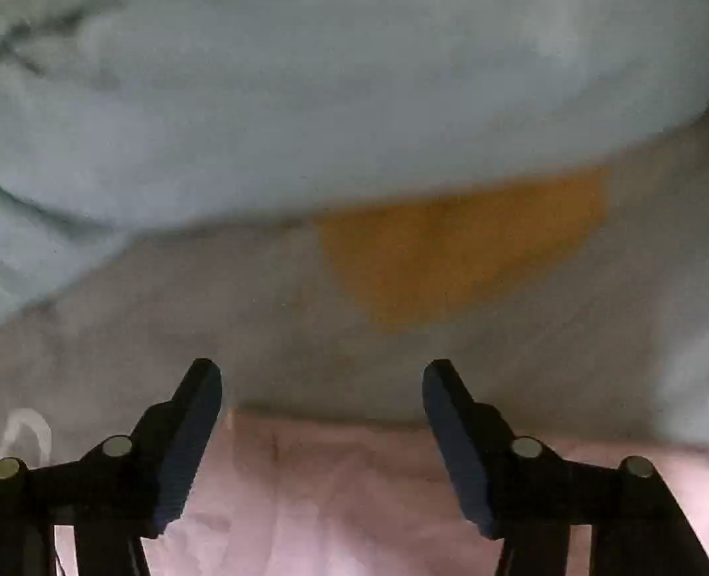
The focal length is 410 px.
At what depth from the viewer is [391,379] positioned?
14.7 cm

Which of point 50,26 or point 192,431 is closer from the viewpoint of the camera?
point 192,431

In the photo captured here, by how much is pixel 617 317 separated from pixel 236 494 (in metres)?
0.159

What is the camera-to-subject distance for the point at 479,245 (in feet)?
0.527

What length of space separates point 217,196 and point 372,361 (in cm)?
9.7

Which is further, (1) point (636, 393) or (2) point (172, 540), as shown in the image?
(2) point (172, 540)

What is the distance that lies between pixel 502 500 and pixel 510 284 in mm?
97

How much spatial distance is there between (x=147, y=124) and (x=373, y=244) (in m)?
0.113

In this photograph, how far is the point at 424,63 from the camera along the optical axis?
0.135m

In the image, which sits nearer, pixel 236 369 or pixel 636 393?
pixel 636 393

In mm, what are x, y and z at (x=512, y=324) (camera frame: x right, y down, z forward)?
(58, 14, 142)

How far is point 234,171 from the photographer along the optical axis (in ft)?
0.529

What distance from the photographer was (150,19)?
140mm

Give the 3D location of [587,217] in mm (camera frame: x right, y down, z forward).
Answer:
(98, -27, 148)

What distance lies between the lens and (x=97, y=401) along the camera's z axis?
7.34 inches

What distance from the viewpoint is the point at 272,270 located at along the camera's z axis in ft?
0.613

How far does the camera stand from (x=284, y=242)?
0.192m
